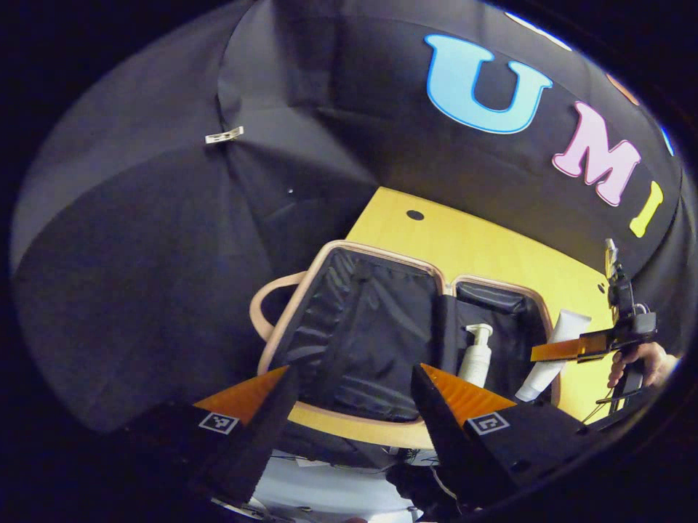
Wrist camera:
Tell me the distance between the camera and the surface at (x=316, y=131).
56.9 cm.
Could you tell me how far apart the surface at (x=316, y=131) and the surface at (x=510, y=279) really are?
71.2 cm.
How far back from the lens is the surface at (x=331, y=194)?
76.9 cm.
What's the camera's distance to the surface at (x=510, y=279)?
53.1 cm.
